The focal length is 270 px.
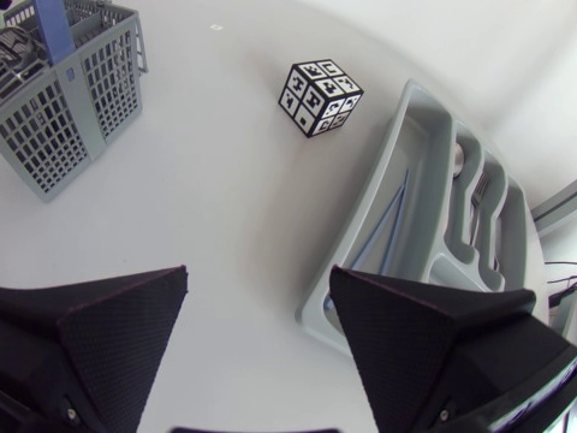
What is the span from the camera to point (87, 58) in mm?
126

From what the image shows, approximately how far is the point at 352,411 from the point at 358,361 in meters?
0.162

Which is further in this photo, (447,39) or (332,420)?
(447,39)

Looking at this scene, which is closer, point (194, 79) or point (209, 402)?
point (209, 402)

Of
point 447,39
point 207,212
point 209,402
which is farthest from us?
point 447,39

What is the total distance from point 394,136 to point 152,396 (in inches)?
12.70

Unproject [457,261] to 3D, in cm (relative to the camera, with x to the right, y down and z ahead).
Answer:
(16.9, 4.6, 23.3)

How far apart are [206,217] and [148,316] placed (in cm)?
15.4

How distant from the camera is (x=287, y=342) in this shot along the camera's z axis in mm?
203

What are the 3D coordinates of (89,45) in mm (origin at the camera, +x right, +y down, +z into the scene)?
(-131, -115, 120)

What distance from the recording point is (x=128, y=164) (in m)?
0.218

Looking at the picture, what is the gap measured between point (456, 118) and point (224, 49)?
35.0cm

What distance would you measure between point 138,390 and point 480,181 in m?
0.472

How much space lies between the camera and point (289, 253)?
0.234 metres

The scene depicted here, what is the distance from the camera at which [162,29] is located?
0.314 meters

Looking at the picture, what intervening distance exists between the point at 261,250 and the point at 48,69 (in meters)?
0.213

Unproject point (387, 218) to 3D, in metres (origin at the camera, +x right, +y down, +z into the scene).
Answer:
(0.108, 0.003, 0.283)

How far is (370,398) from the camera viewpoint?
7.6 cm

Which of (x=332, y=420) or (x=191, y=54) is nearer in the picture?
(x=332, y=420)

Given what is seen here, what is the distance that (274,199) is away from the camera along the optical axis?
251 millimetres

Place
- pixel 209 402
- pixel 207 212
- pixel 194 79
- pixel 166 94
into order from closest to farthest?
pixel 209 402, pixel 207 212, pixel 166 94, pixel 194 79

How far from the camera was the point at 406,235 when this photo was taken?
0.276 m

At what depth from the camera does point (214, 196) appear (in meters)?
0.234
